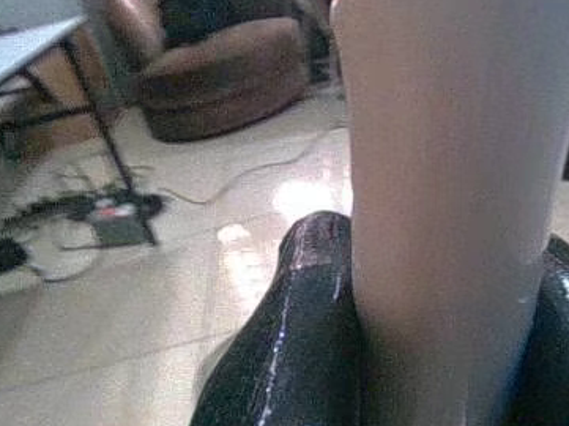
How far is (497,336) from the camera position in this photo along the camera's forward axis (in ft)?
0.212

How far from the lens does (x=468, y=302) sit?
2.41 inches

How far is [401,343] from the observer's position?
0.219ft

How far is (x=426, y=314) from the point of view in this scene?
63 millimetres

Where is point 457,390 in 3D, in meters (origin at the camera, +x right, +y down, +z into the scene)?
(0.019, 0.019, 0.068)

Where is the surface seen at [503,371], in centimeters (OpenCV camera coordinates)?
(2.4, 1.7, 6.8)

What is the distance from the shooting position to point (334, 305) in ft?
0.232

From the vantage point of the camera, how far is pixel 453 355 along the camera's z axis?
0.214 ft

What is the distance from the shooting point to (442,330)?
64 millimetres

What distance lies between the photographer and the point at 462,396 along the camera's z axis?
6.9 centimetres

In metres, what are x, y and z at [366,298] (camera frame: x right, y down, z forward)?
(0.009, 0.009, 0.068)

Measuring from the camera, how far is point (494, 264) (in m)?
0.059

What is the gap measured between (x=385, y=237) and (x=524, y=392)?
27mm
